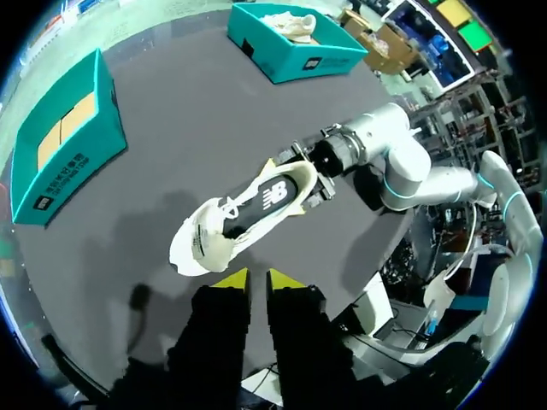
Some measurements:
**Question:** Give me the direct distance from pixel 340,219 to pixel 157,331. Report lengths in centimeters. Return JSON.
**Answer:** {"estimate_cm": 50.4}

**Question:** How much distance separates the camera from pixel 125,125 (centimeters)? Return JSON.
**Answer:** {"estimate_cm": 29.6}

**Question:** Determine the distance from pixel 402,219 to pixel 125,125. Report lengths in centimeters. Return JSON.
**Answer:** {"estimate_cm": 85.9}

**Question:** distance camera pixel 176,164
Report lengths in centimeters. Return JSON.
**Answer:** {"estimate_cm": 32.7}

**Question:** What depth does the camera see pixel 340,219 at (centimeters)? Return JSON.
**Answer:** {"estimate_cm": 41.6}

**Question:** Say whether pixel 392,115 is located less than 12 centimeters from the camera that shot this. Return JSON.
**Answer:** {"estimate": false}

